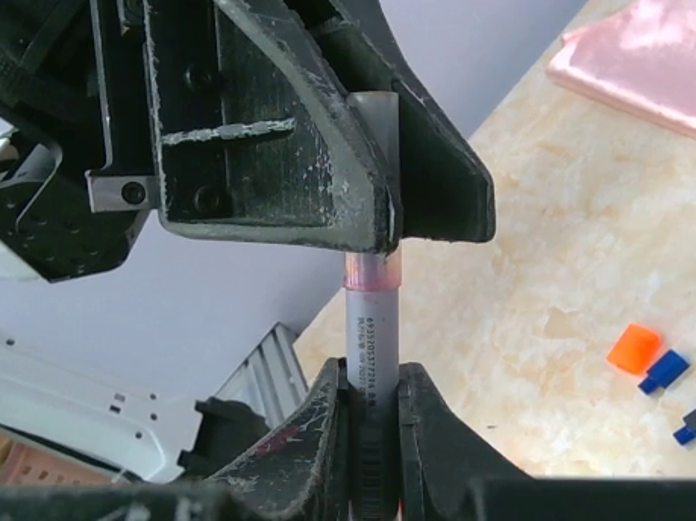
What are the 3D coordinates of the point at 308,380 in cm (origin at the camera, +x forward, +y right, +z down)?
(70.4, -4.6, 14.3)

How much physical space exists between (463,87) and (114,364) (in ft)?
1.941

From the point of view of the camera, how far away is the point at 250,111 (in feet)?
0.461

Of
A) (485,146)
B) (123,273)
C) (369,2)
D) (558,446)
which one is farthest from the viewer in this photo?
(123,273)

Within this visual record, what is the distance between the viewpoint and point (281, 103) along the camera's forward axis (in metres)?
0.125

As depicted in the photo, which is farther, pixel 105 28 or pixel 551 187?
pixel 551 187

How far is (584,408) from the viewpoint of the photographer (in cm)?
40.5

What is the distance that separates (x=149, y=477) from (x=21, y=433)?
0.338 ft

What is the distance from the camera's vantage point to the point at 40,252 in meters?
0.281

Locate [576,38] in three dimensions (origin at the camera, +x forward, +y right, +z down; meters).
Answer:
(0.626, 0.244, -0.237)

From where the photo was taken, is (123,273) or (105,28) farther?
(123,273)

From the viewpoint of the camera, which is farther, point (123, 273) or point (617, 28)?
point (123, 273)

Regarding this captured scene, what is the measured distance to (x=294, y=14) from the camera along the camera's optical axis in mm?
126

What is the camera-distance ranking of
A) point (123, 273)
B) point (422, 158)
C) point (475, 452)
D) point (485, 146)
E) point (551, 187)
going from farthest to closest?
point (123, 273) > point (485, 146) > point (551, 187) > point (422, 158) > point (475, 452)

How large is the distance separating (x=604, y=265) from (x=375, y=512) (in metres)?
0.401

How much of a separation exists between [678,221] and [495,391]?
0.195 meters

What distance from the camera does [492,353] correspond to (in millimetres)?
503

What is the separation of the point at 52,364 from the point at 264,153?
1.293 feet

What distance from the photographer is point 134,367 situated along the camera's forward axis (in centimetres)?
82.1

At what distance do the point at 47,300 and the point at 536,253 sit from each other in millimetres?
587

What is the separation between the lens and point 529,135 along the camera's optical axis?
0.647m

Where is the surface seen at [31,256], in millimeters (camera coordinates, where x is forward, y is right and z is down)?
(290, -148, -1)

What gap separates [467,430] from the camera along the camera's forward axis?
9.8cm
